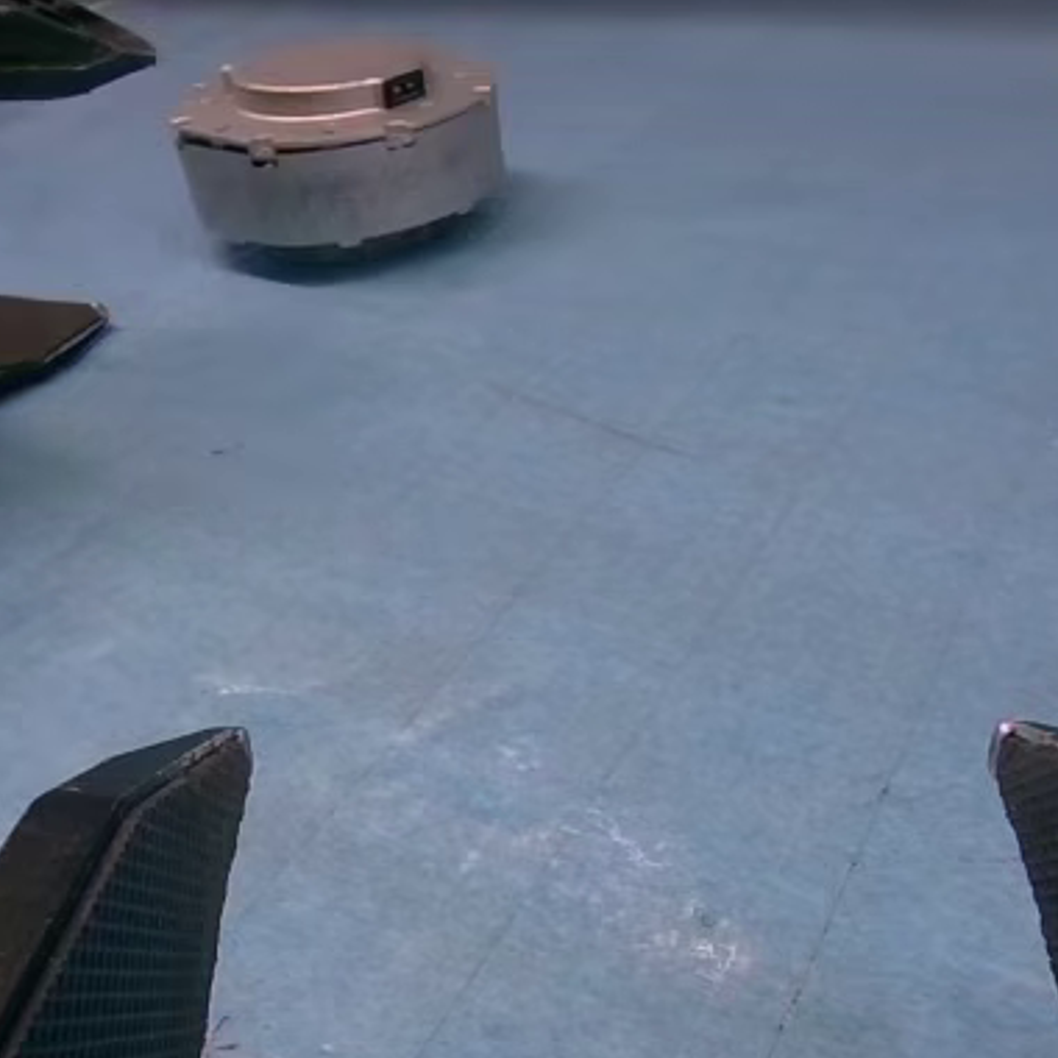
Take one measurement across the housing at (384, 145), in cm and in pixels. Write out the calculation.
True size ≈ 9.1 cm
Opposite edges: (183, 166), (499, 134)
Apparent size = √((499 − 183)² + (166 − 134)²) = 318 px
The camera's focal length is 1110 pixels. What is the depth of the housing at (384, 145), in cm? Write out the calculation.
Depth = focal length × true size / apparent size = 1110 × 9.1 / 318 = 31.8 cm
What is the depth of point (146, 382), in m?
0.287
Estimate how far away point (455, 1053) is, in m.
0.147
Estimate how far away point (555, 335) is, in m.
0.286
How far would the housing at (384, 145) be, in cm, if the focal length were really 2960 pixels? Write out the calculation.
Depth = focal length × true size / apparent size = 2960 × 9.1 / 318 = 84.7 cm
